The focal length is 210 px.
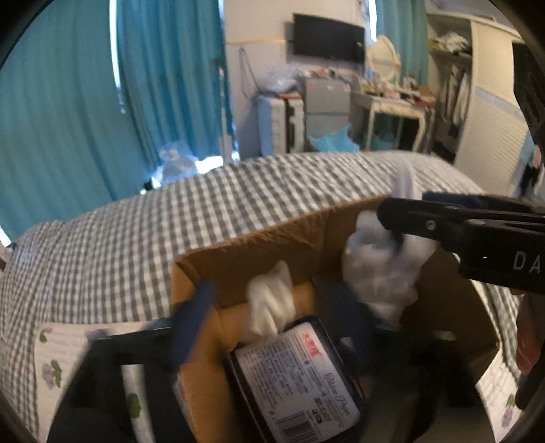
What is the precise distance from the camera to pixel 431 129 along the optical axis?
1594 mm

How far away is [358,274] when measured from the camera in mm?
184

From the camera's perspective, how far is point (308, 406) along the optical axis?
110mm

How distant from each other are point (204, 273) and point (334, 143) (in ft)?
4.59

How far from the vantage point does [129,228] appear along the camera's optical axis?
11.87 inches

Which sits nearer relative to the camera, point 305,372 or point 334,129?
point 305,372

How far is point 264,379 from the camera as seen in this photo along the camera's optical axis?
0.425 feet

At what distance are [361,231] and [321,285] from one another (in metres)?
0.09

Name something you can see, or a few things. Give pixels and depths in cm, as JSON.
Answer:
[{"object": "brown cardboard box", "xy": [238, 252], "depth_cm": 16.1}, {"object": "white toy", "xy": [382, 273], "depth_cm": 16.6}, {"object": "black-edged tissue pack", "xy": [300, 378], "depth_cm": 12.7}]

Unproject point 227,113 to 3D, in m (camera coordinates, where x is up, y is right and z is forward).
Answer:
(1.047, -0.381, 1.676)

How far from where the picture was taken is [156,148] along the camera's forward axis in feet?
5.51

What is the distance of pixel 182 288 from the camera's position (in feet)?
0.45

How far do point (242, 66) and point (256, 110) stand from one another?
0.44 metres

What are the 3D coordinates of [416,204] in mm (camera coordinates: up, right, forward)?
(13, 77, 90)

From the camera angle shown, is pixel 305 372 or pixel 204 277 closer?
pixel 305 372

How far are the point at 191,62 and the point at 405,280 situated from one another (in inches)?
79.49

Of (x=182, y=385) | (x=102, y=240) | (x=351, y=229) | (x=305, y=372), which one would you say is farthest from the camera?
(x=102, y=240)

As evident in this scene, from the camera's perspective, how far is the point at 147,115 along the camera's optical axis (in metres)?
1.46
